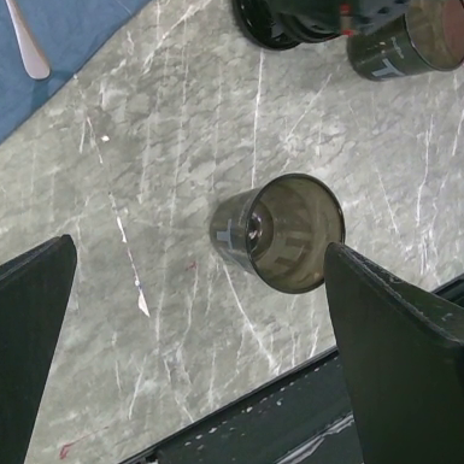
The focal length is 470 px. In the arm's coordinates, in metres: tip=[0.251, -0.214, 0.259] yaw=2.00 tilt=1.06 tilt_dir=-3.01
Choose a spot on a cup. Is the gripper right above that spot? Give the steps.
Cup: pixel (428, 40)
Going straight down, the gripper lands at: (67, 244)
Error right in the image ≈ 0.293 m
Error up in the image ≈ 0.188 m
Image right, in the arm's axes = (cos(yaw), sin(yaw)) = (cos(2.00), sin(2.00)) = (-0.416, 0.909)
Image up, in the arm's axes = (-sin(yaw), cos(yaw)) = (-0.909, -0.416)
Move = error right × image right + error up × image up = 0.293 × (-0.416, 0.909) + 0.188 × (-0.909, -0.416) = (-0.293, 0.188) m
New position = tip + move = (0.251, -0.214) + (-0.293, 0.188) = (-0.042, -0.026) m
Distance to move = √((-0.293)² + 0.188²) = 0.348 m
Lined up (within 0.02 m)? 0.348 ≥ 0.02, so no
